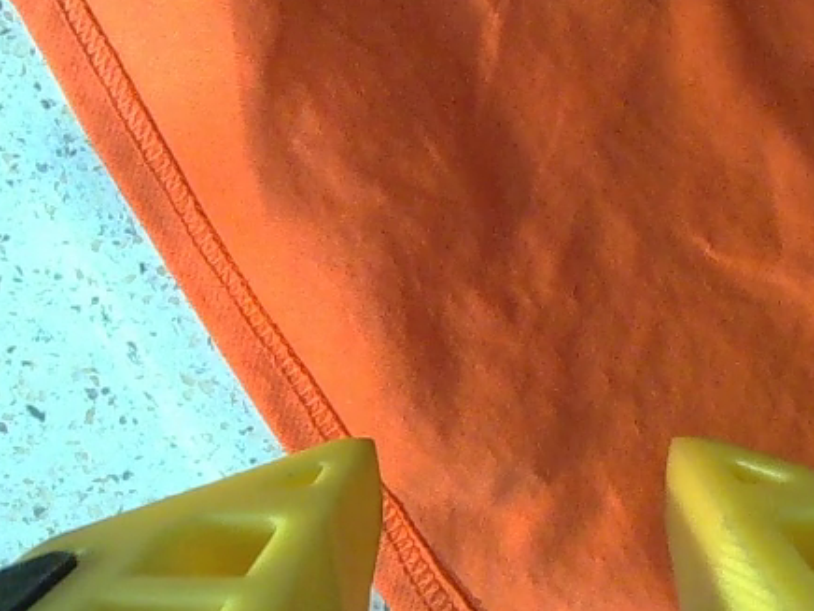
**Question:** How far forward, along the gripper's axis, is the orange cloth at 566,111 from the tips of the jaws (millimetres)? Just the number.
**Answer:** 113

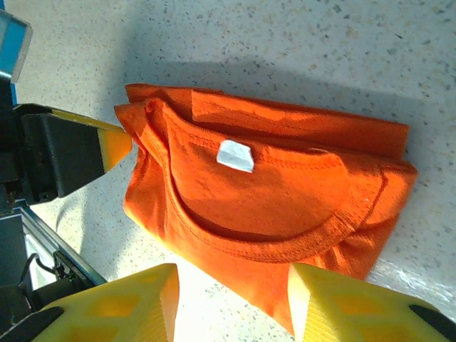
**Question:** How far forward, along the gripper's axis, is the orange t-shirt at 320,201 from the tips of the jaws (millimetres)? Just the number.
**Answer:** 65

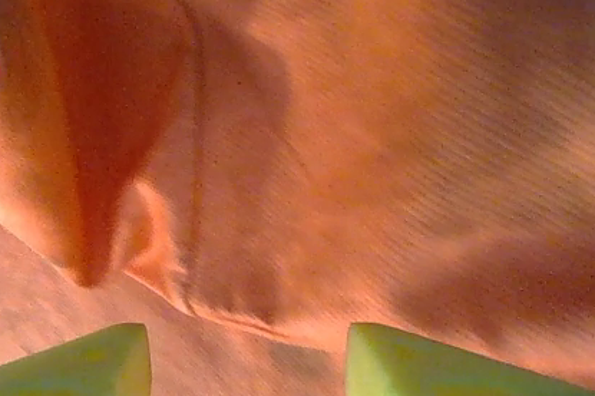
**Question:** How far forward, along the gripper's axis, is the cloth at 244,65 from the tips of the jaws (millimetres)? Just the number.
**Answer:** 71

